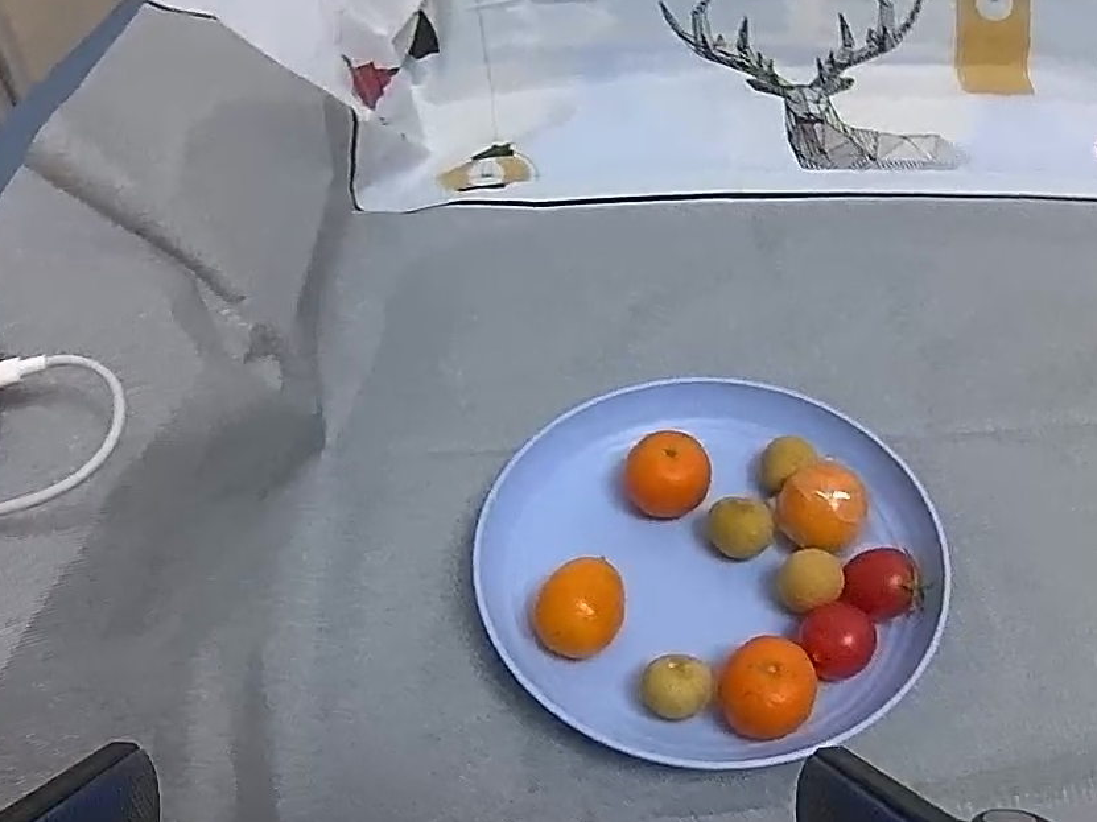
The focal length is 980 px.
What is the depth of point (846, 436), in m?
0.403
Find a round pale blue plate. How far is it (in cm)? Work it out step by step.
Location: (552, 508)
Endpoints: (474, 574), (947, 574)
Span in the image = 947 - 474 = 473 px
Physical span ≈ 18.7 cm
Depth = focal length * physical span / span in the image = 980 * 18.7 / 473 = 38.7 cm
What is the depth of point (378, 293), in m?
0.533
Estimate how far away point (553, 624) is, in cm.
36.3
